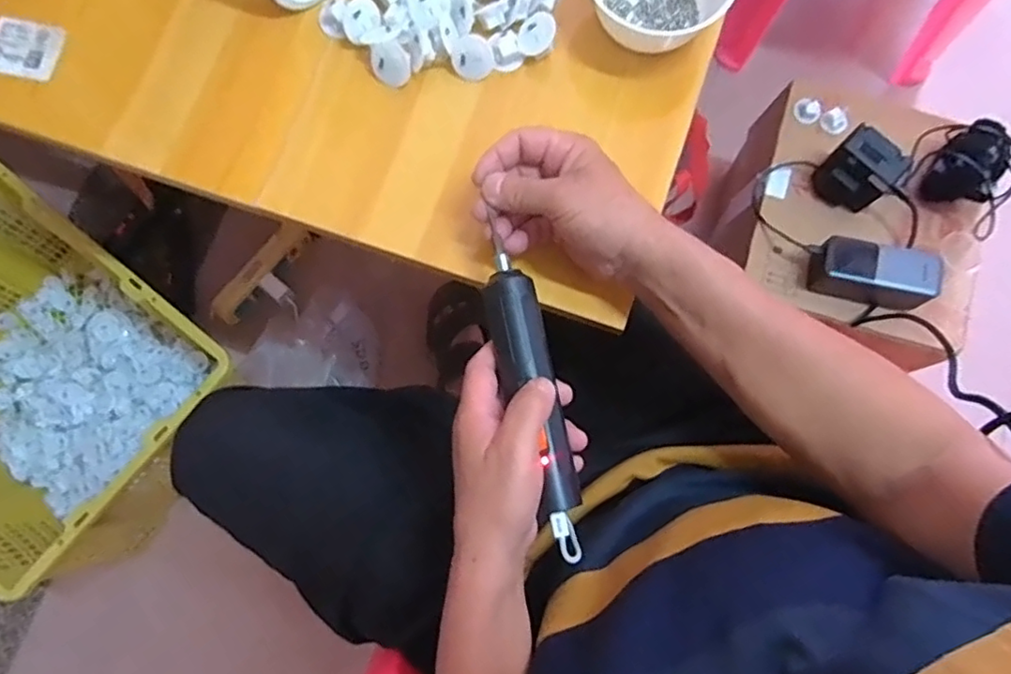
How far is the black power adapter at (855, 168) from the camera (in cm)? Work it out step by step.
Edges: (829, 205), (893, 142)
Physical size across the line of sight ~ 10.9 cm
Apparent size = sqrt((893 - 829)**2 + (205 - 142)**2) = 90 px
Focal length ~ 600 px
Distance = focal length * physical size / apparent size = 600 * 10.9 / 90 = 72.7 cm
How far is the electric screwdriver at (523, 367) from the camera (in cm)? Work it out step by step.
Edges: (498, 245), (568, 563)
Physical size across the line of sight ~ 21.9 cm
Apparent size = sqrt((568 - 498)**2 + (563 - 245)**2) = 326 px
Distance = focal length * physical size / apparent size = 600 * 21.9 / 326 = 40.3 cm
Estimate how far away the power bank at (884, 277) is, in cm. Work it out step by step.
Edges: (808, 263), (943, 286)
Physical size across the line of sight ~ 16.1 cm
Apparent size = sqrt((943 - 808)**2 + (286 - 263)**2) = 137 px
Distance = focal length * physical size / apparent size = 600 * 16.1 / 137 = 70.5 cm
